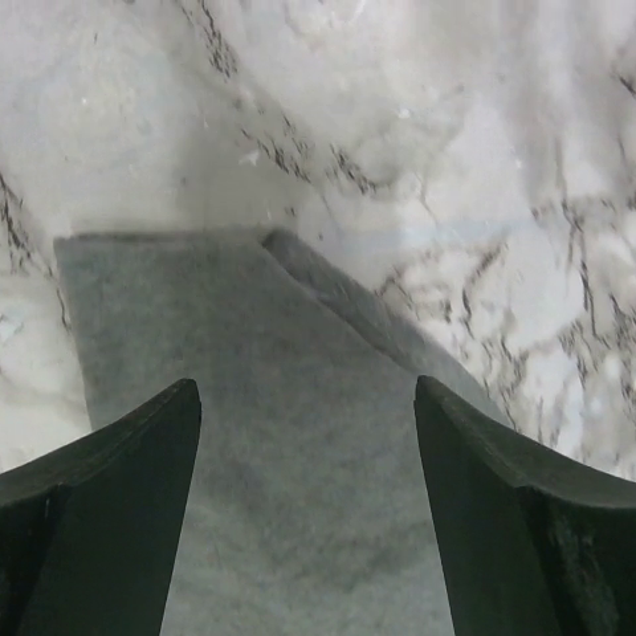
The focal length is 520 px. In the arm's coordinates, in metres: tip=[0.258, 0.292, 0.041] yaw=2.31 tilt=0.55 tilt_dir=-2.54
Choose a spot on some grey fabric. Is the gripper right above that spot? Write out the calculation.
Grey fabric: at (310, 537)
Spot straight below the gripper: (302, 358)
Gap right in the image ~ 0.001 m
Gap up in the image ~ -0.075 m
Image right, in the arm's axes = (cos(yaw), sin(yaw)) = (cos(2.31), sin(2.31)) = (-0.674, 0.739)
Image up, in the arm's axes = (-sin(yaw), cos(yaw)) = (-0.739, -0.674)
Move = gap right * image right + gap up * image up = 0.001 * (-0.674, 0.739) + (-0.075) * (-0.739, -0.674) = (0.055, 0.051) m
Target = tip + move = (0.258, 0.292) + (0.055, 0.051) = (0.313, 0.343) m
Distance to move = sqrt(0.055**2 + 0.051**2) = 0.075 m
Lined up (within 0.02 m)? 0.075 >= 0.02, so no
